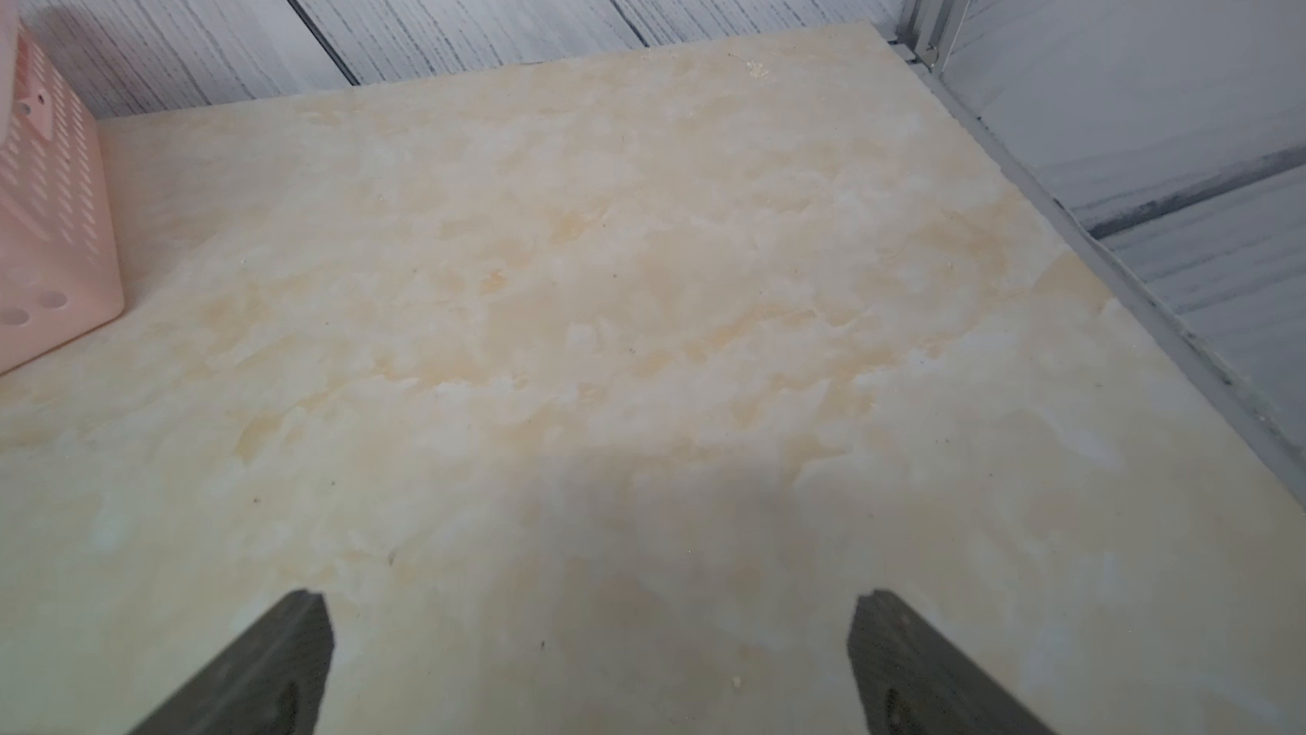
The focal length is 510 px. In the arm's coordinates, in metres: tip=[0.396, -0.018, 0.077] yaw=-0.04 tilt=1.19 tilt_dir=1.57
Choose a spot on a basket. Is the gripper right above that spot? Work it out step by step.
Basket: at (38, 217)
Spot straight below the gripper: (628, 655)
Gap right in the image ≈ -0.247 m
Gap up in the image ≈ 0.140 m
Image right, in the arm's axes = (cos(yaw), sin(yaw)) = (cos(-0.04), sin(-0.04)) = (0.999, -0.040)
Image up, in the arm's axes = (-sin(yaw), cos(yaw)) = (0.040, 0.999)
Move = gap right × image right + gap up × image up = -0.247 × (0.999, -0.040) + 0.140 × (0.040, 0.999) = (-0.241, 0.150) m
New position = tip + move = (0.396, -0.018) + (-0.241, 0.150) = (0.155, 0.132) m
Distance to move = √((-0.241)² + 0.150²) = 0.284 m
Lined up (within 0.02 m)? 0.284 ≥ 0.02, so no
